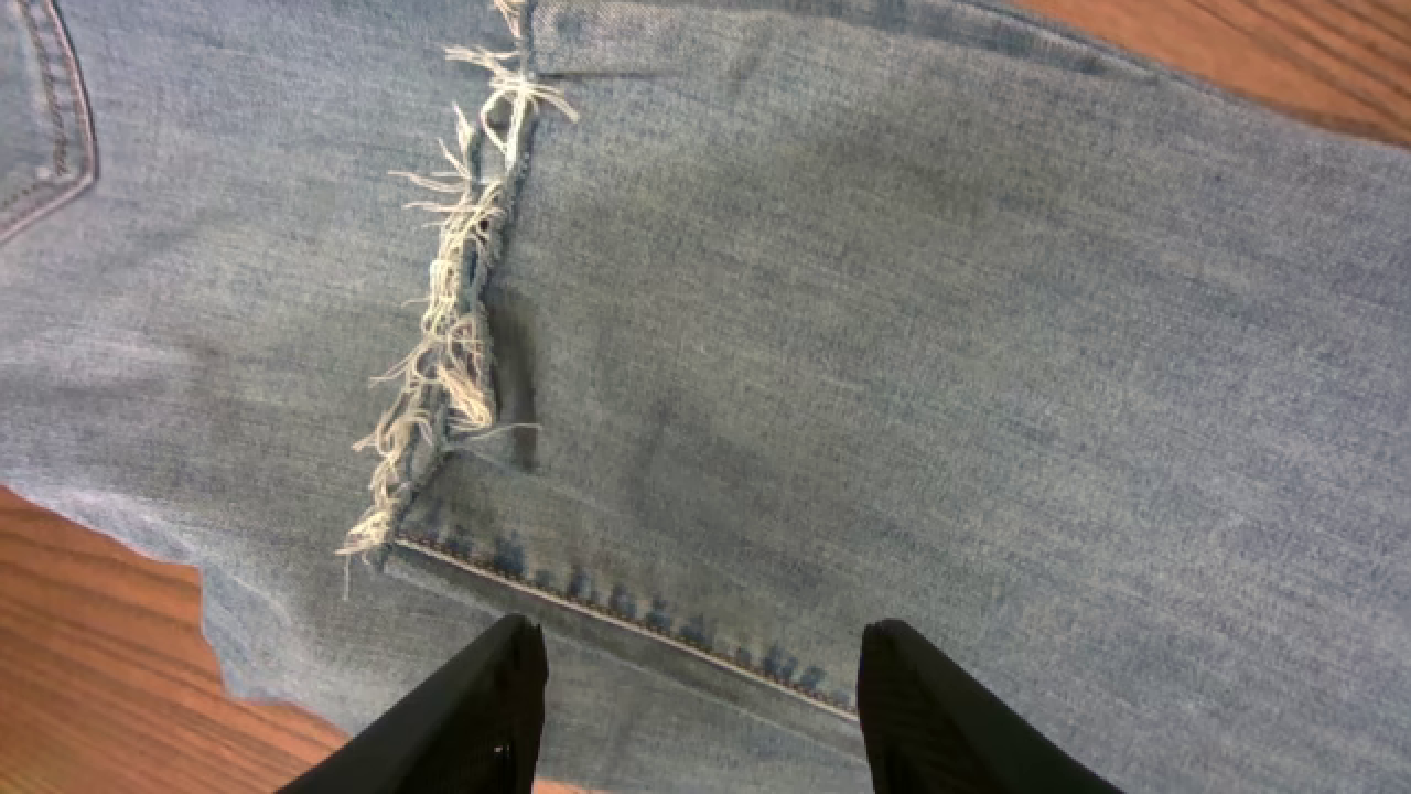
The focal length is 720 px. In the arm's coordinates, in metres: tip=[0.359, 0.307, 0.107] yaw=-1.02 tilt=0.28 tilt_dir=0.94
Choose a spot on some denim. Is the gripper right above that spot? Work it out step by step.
Denim: pixel (949, 296)
Going straight down, the gripper lands at: (742, 447)
Error right in the picture ≈ 0.055 m
Error up in the picture ≈ 0.044 m
Picture right, in the arm's axes = (cos(yaw), sin(yaw)) = (cos(-1.02), sin(-1.02)) = (0.523, -0.852)
Picture up, in the arm's axes = (-sin(yaw), cos(yaw)) = (0.852, 0.523)
Move = error right × picture right + error up × picture up = 0.055 × (0.523, -0.852) + 0.044 × (0.852, 0.523) = (0.066, -0.024) m
New position = tip + move = (0.359, 0.307) + (0.066, -0.024) = (0.425, 0.283) m
Distance to move = √(0.066² + (-0.024)²) = 0.070 m
Lined up (within 0.02 m)? 0.070 ≥ 0.02, so no
